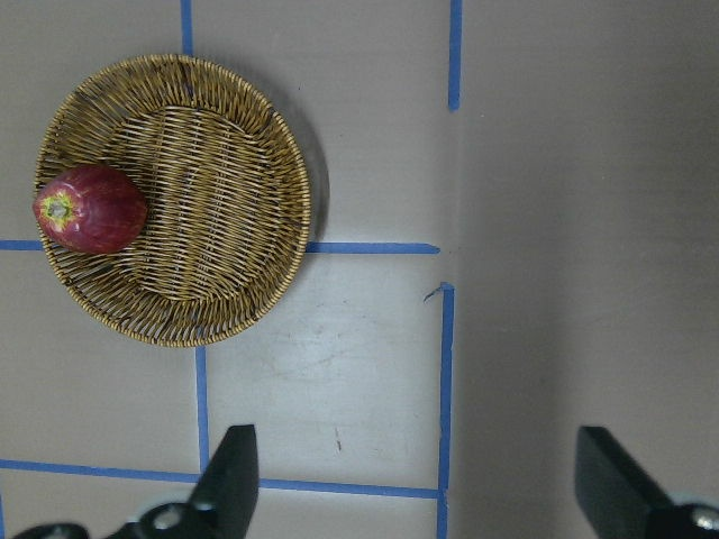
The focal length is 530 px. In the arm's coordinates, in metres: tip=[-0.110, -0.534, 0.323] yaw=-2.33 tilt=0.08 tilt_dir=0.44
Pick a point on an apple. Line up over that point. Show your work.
Apple: at (91, 208)
Where the gripper would land: (415, 248)
Gap right in the picture ≈ -0.258 m
Gap up in the picture ≈ 0.044 m
Picture right, in the arm's axes = (cos(yaw), sin(yaw)) = (cos(-2.33), sin(-2.33)) = (-0.688, -0.725)
Picture up, in the arm's axes = (-sin(yaw), cos(yaw)) = (0.725, -0.688)
Move = gap right × picture right + gap up × picture up = -0.258 × (-0.688, -0.725) + 0.044 × (0.725, -0.688) = (0.209, 0.157) m
Target = tip + move = (-0.110, -0.534) + (0.209, 0.157) = (0.099, -0.377) m
Length of the move = √(0.209² + 0.157²) = 0.261 m
Lined up before the move (within 0.02 m)? 0.261 ≥ 0.02, so no
